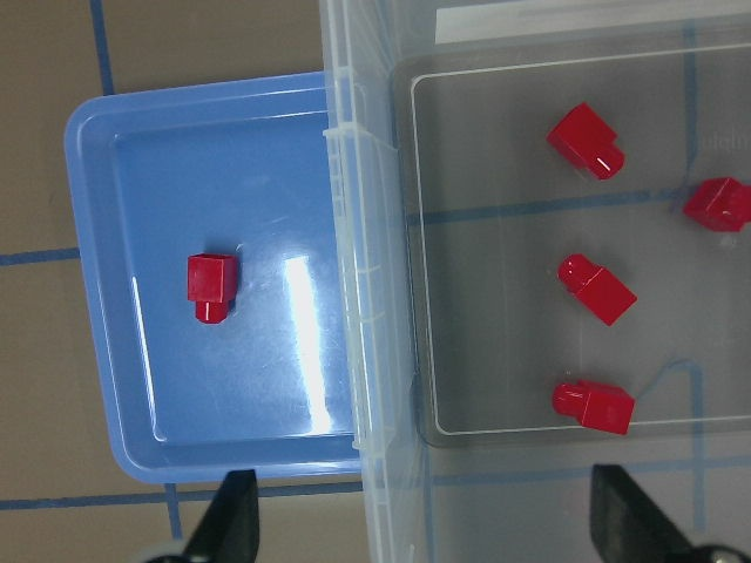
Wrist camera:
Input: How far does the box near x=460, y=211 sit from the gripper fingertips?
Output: 32.3 centimetres
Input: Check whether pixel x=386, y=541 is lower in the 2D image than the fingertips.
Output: yes
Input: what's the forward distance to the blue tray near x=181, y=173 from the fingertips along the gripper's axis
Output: 32.8 centimetres
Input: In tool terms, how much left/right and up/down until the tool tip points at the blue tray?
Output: left: 18.5 centimetres, up: 12.0 centimetres
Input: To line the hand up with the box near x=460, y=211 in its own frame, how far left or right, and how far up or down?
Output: right: 5.6 centimetres, up: 8.6 centimetres
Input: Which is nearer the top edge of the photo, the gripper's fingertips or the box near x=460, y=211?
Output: the box near x=460, y=211
